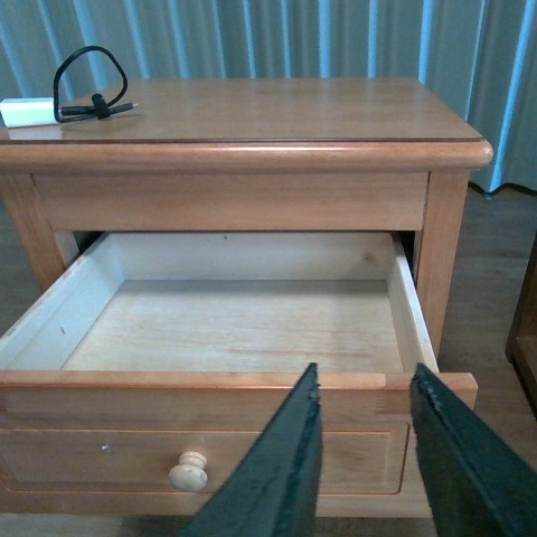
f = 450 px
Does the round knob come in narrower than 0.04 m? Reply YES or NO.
YES.
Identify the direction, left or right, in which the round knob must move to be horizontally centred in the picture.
Right.
